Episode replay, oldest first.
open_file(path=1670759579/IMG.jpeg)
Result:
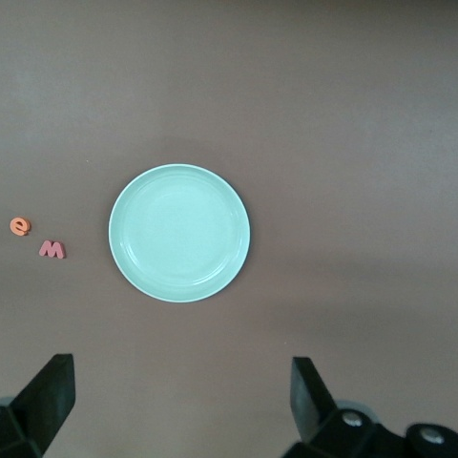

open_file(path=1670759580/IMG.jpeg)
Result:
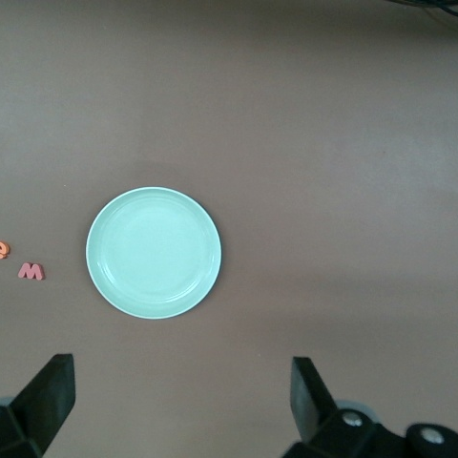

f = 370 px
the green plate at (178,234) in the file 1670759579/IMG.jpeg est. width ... 20.1 cm
